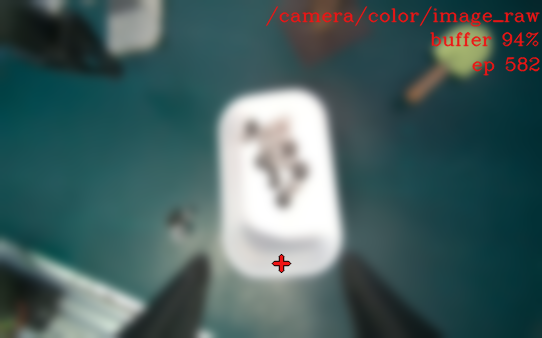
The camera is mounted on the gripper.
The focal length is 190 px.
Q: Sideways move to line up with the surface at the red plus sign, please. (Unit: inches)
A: 0.6 in to the right
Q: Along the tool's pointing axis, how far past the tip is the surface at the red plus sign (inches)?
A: 5.0 in
